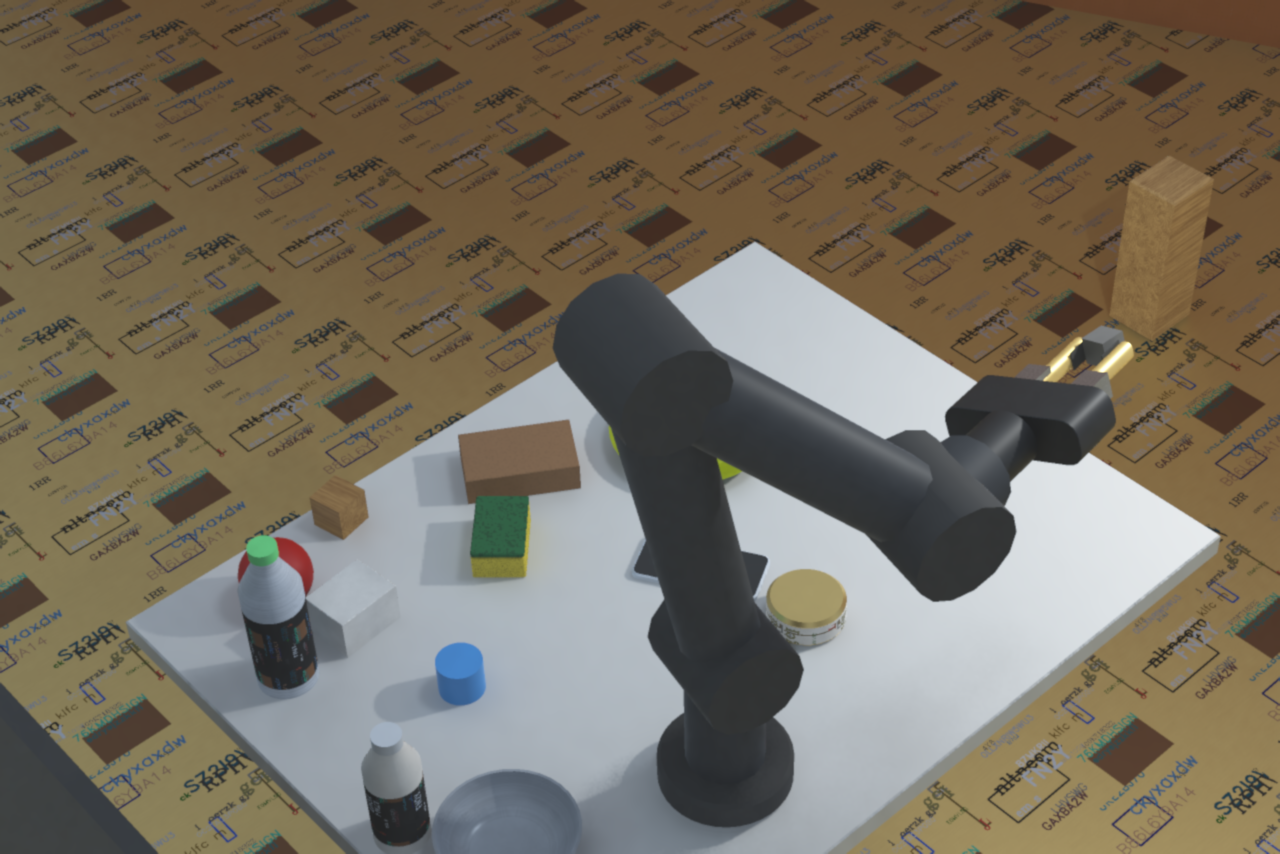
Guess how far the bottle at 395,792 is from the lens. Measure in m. Around 2.08 m.
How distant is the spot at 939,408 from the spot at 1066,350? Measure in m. Around 0.50 m.
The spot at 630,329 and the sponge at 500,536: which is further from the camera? The sponge at 500,536.
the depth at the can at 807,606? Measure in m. Around 2.32 m.
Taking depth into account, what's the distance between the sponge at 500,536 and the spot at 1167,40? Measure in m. Around 2.65 m.
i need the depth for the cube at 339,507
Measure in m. Around 2.44 m.
